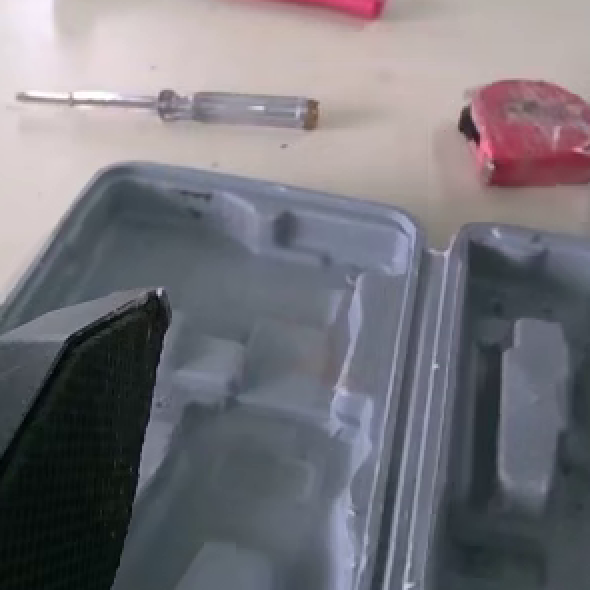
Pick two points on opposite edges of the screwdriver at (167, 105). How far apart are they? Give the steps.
Actual size ≈ 13.0 cm
Endpoints: (16, 96), (318, 114)
Apparent size = √((318 − 16)² + (114 − 96)²) = 303 px
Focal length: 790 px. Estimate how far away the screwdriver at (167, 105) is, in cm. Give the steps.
Distance = focal length × actual size ÷ apparent size = 790 × 13.0 ÷ 303 = 33.9 cm
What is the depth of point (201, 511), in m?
0.20
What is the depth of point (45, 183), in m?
0.30
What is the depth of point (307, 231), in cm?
28.0
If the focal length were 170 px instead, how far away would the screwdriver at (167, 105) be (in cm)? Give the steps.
Distance = focal length × actual size ÷ apparent size = 170 × 13.0 ÷ 303 = 7.3 cm
